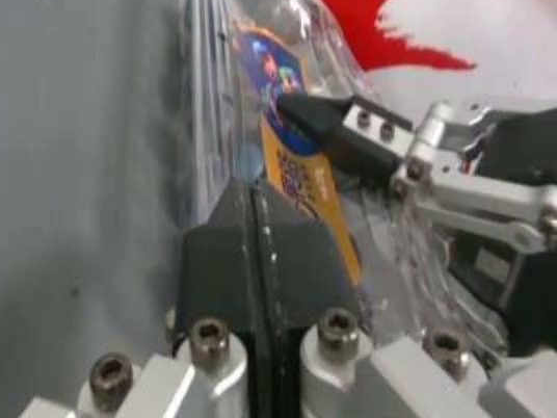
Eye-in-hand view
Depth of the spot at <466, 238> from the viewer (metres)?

0.194 m.

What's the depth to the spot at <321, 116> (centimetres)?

21.9 cm.

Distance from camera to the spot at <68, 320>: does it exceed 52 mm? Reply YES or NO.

YES.

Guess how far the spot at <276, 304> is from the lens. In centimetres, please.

10.9 cm.

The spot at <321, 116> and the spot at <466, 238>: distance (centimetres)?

6.6 cm.

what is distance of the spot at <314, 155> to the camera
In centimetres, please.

22.2 cm.

